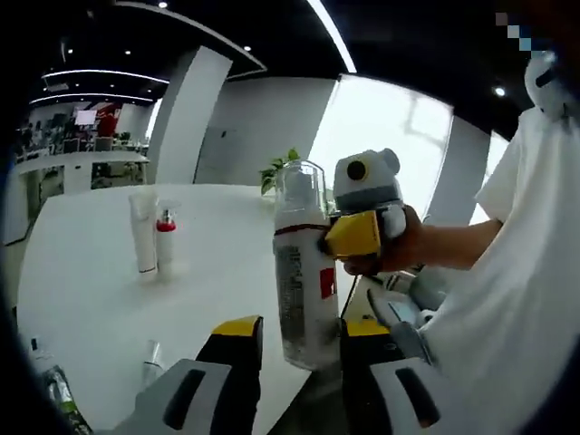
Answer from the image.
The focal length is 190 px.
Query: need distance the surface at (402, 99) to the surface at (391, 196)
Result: 2.71 m.
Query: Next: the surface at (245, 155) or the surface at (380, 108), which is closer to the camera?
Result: The surface at (380, 108).
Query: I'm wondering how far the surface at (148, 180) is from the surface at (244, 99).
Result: 2.12 m.
